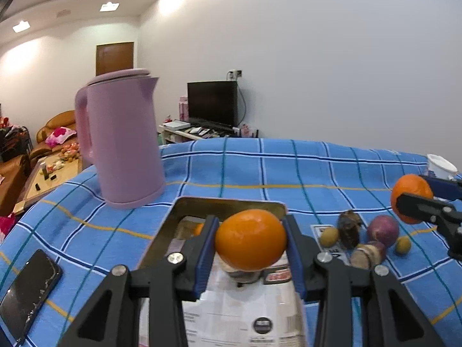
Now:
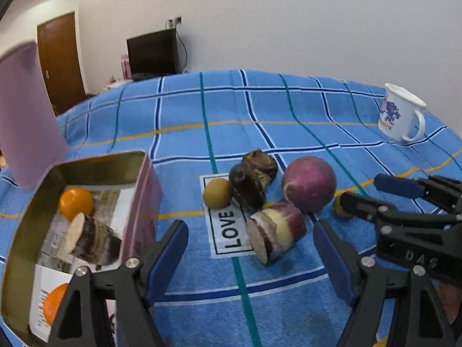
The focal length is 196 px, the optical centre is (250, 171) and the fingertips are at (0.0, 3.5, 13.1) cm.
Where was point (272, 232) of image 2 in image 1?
[372, 257]
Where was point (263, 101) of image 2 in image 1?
[341, 170]
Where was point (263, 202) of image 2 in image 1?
[357, 243]
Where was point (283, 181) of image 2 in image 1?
[370, 230]
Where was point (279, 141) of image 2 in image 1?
[357, 203]
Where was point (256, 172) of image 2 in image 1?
[354, 224]
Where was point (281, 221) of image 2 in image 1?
[376, 251]
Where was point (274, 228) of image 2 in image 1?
[373, 255]
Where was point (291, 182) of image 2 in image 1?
[376, 230]
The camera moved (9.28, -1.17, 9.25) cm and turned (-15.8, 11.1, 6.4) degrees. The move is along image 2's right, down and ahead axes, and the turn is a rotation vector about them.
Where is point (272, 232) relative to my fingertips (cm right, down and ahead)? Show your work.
Match in image 1: (372, 257)
Lens distortion: too large to triangulate
Depth ≈ 12.5 cm
Right of the camera ≈ 1.4 cm
Down from the camera ≈ 4.1 cm
Offset = (right, down, depth) - fingertips = (1.4, 4.1, 12.5) - (0.0, 3.5, 13.1) = (1.4, 0.6, -0.6) cm
Would the fingertips close on that exact spot? yes
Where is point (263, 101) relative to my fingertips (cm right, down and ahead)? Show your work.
Match in image 1: (341, 170)
Lens distortion: too large to triangulate
Depth ≈ 33.1 cm
Right of the camera ≈ 2.3 cm
Down from the camera ≈ -12.5 cm
Offset = (right, down, depth) - fingertips = (2.3, -12.5, 33.1) - (0.0, 3.5, 13.1) = (2.3, -16.0, 20.0) cm
Would the fingertips close on that exact spot? no
